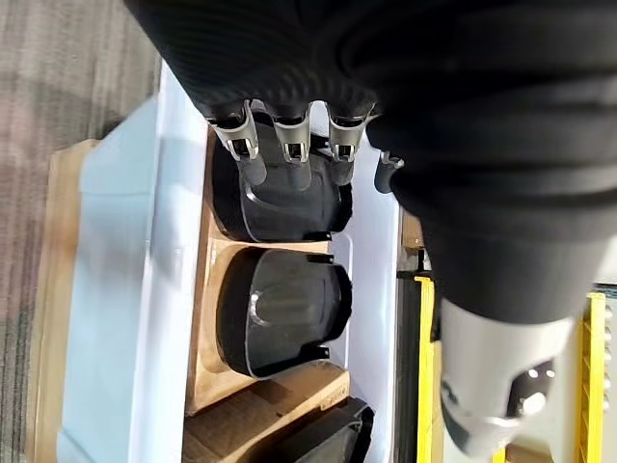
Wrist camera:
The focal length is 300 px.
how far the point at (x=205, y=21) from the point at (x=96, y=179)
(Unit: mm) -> 368 millimeters
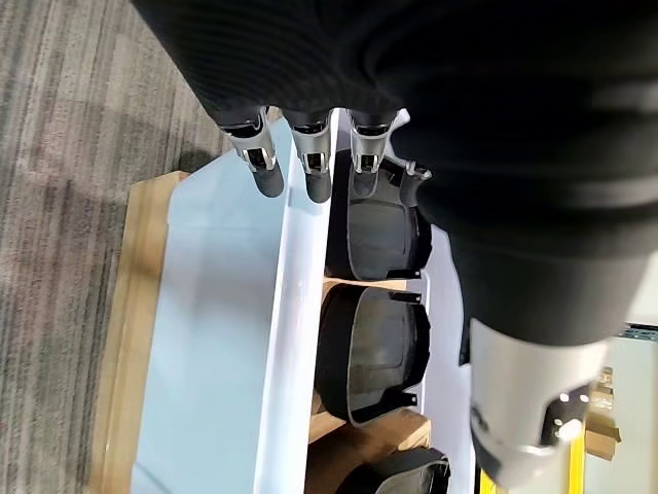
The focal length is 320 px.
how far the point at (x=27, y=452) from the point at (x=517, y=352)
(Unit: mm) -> 624 millimeters
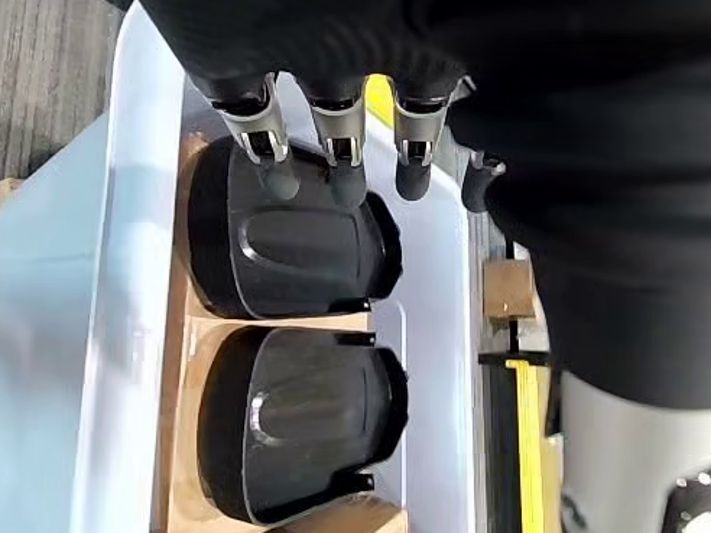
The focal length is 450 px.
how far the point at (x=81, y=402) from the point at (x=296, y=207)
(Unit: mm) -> 229 millimeters
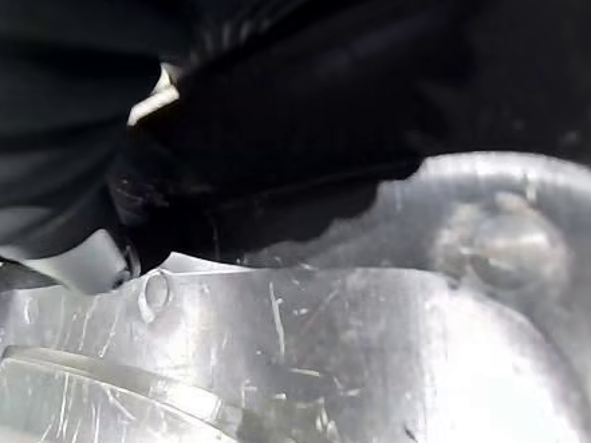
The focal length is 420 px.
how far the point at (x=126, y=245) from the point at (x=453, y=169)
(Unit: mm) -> 94 millimeters
